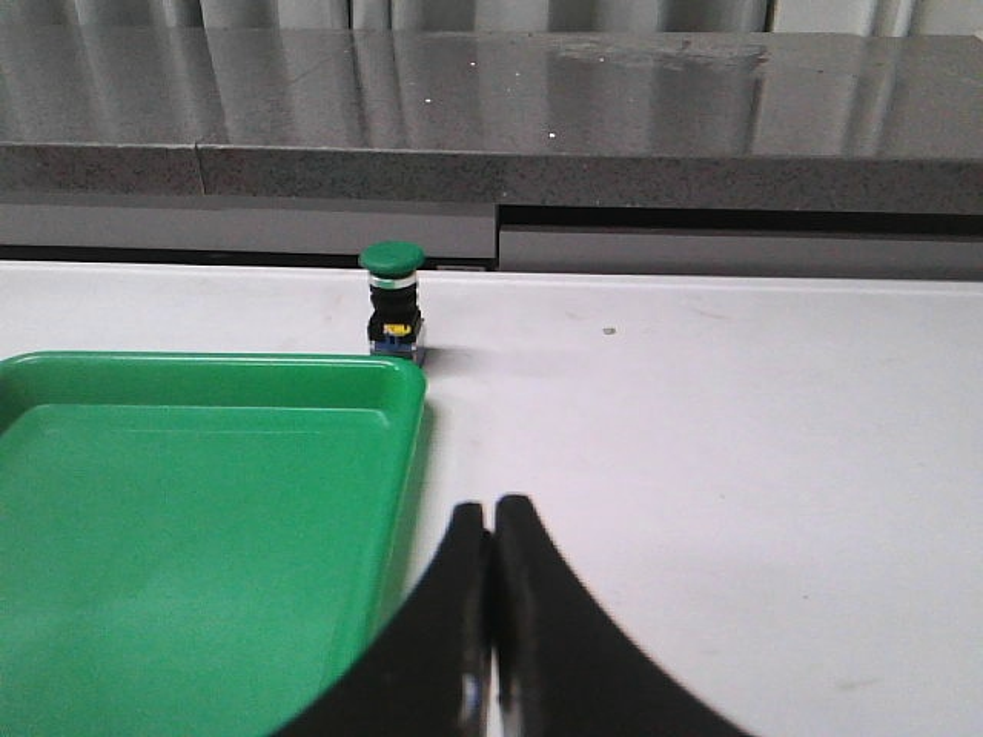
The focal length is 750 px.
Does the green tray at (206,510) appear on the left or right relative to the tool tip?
left
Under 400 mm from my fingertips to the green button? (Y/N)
Y
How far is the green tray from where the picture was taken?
367 mm
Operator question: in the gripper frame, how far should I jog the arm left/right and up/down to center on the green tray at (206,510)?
left 139 mm; down 130 mm
